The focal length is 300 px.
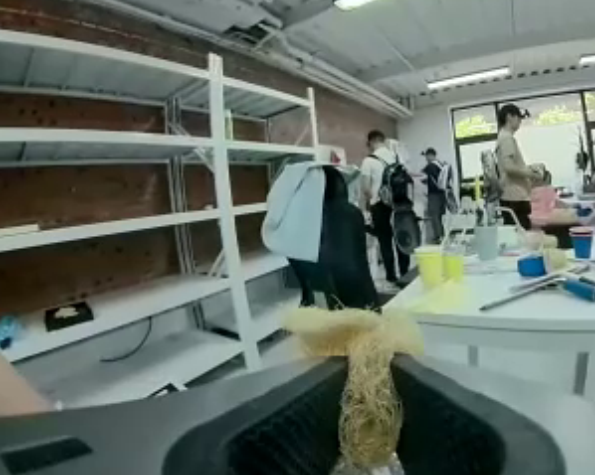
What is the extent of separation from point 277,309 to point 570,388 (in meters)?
2.027

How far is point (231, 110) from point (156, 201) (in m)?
0.980

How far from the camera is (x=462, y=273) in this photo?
2.440ft

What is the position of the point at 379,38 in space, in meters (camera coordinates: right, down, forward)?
(0.893, -2.417, 3.079)

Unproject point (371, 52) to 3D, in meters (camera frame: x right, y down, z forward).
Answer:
(0.883, -2.454, 3.448)

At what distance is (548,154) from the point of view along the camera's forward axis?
3613mm

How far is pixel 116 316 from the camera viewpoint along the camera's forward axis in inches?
54.84

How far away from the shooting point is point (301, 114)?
3.332 meters

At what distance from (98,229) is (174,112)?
3.932ft

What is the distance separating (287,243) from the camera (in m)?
1.149

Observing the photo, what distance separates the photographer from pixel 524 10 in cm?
205.1

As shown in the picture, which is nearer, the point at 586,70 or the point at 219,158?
the point at 219,158

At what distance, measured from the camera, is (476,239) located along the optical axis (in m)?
0.836

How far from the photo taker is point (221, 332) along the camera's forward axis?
2231 mm

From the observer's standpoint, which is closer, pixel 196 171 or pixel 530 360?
pixel 530 360

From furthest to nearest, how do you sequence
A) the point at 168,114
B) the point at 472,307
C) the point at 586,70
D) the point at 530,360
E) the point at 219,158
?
the point at 586,70 > the point at 168,114 > the point at 219,158 > the point at 530,360 > the point at 472,307

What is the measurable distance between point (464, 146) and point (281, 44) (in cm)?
351.8

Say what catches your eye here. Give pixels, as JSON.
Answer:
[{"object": "straw-coloured scrubber", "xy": [367, 390]}]
